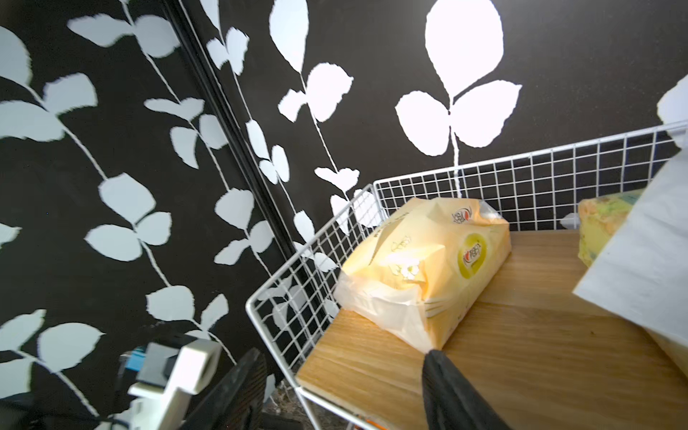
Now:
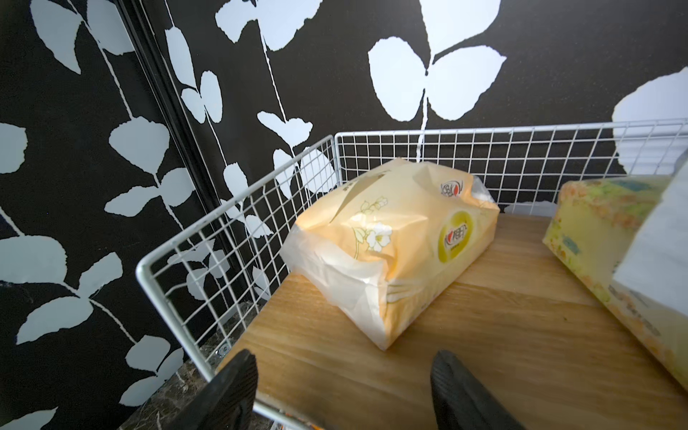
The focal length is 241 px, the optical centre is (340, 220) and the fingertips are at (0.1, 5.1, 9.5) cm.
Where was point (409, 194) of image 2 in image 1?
[426, 229]
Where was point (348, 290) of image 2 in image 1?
[394, 314]
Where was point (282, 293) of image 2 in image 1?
[339, 319]
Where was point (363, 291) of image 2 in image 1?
[406, 312]
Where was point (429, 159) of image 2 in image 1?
[457, 191]
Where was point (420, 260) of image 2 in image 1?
[447, 280]
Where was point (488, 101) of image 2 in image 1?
[514, 125]
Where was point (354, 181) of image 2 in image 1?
[383, 226]
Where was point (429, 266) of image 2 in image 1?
[455, 283]
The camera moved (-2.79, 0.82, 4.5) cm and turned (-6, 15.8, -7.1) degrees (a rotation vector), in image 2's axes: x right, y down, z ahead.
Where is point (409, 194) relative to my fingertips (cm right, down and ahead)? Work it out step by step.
Same point in image 1: (426, 229)
Lens distortion: small
Without the rotation = (426, 229) rotated by (6, -15.8, 7.1) degrees = (356, 210)
Shift in x = 356 − 409 = -53 px
Pixels from centre = 356 − 340 = 16 px
Depth = (focal length × move right − pixels from centre × move ahead) ÷ shift = (241 × (-2.79) − 16 × 4.5) ÷ (-53) = (-672.39 − 72) ÷ (-53) = -744.39 ÷ (-53) = 14.0 cm
Right of the camera = (x − centre x) × depth ÷ focal length = (409 − 340) × 14.0 ÷ 241 = 4.0 cm
Down from the camera = (y − centre y) × depth ÷ focal length = (194 − 220) × 14.0 ÷ 241 = -1.5 cm
From the fingertips = (right, down, depth) − fingertips = (4.0, -1.5, 14.0) − (0.1, 5.1, 9.5) = (3.9, -6.6, 4.5) cm
If I closed now, would that point be between the fingertips? no
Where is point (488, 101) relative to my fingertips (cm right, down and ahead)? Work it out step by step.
Same point in image 1: (514, 125)
Lens distortion: small
Without the rotation = (514, 125) rotated by (6, -15.8, 7.1) degrees = (443, 127)
Shift in x = 443 − 488 = -45 px
Pixels from centre = 443 − 340 = 103 px
Depth = (focal length × move right − pixels from centre × move ahead) ÷ shift = (241 × (-2.79) − 103 × 4.5) ÷ (-45) = (-672.39 − 463.5) ÷ (-45) = -1135.89 ÷ (-45) = 25.2 cm
Right of the camera ≈ 15.5 cm
Down from the camera ≈ -11.7 cm
From the fingertips = (right, down, depth) − fingertips = (15.5, -11.7, 25.2) − (0.1, 5.1, 9.5) = (15.4, -16.8, 15.7) cm
If I closed now, would that point be between the fingertips? no
